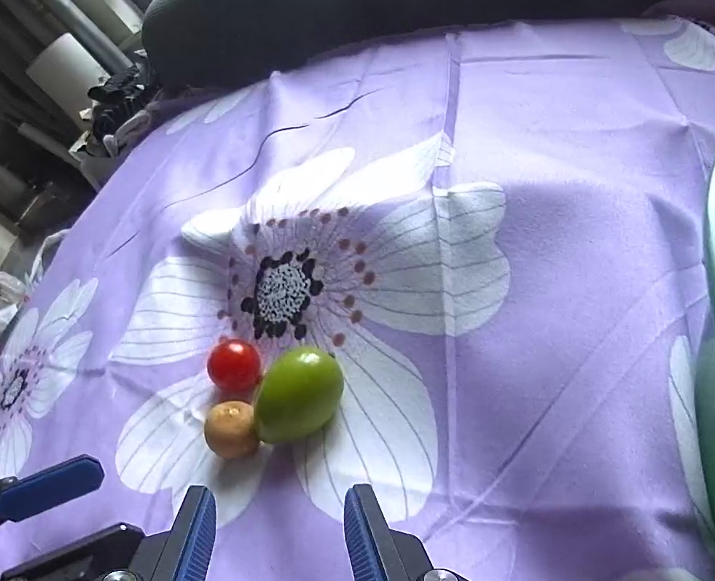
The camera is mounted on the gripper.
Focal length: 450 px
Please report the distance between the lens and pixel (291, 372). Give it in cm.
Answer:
18cm
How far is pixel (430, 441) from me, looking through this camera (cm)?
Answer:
17cm
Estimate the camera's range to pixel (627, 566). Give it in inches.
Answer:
4in
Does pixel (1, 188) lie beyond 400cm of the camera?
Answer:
no
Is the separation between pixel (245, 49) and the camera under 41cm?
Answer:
no
